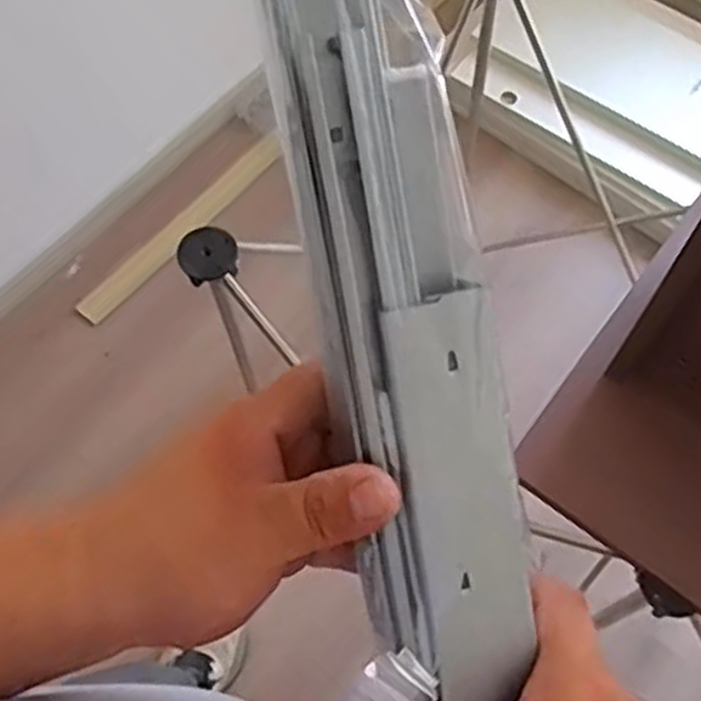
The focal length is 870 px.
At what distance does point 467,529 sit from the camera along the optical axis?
12.85 inches

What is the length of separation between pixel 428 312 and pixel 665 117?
2.07m

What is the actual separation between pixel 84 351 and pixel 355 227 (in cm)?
147.6

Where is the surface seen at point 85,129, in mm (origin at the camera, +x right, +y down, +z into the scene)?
(-173, -145, 573)

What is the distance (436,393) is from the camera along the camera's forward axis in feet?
1.04

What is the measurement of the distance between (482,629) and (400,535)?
52 mm

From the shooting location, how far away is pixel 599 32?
2.16 metres

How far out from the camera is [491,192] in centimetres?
178.3

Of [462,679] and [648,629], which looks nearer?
[462,679]

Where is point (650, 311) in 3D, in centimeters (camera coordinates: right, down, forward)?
(24.4, -3.2, 69.2)

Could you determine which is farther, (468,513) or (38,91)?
(38,91)

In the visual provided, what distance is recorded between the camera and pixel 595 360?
0.83m

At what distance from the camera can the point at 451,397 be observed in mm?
317

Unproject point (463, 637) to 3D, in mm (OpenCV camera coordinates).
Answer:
(44, 111, 338)

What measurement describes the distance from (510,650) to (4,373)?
149.1cm

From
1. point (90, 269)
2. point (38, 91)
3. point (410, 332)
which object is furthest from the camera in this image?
point (90, 269)

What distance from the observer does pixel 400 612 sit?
0.34 m

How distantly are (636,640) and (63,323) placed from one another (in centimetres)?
118.1

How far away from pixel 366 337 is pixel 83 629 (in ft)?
0.56

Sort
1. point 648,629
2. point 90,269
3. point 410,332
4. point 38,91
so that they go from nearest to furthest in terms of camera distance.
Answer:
point 410,332 < point 38,91 < point 648,629 < point 90,269

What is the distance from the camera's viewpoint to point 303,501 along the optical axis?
0.32 metres

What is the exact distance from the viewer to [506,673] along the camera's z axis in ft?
1.12

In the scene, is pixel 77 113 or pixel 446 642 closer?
pixel 446 642
